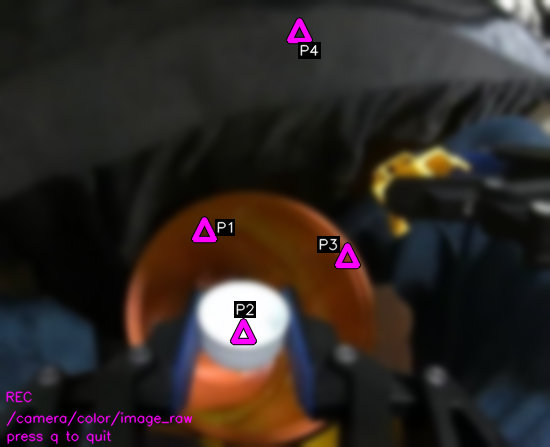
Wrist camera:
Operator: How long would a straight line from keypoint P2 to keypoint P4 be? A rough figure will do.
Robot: 171 mm
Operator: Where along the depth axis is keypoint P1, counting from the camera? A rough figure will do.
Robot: 313 mm
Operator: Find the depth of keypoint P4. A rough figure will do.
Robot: 162 mm
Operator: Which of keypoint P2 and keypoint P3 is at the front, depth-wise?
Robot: Keypoint P2
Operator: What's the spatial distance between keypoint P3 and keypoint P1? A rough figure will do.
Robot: 152 mm
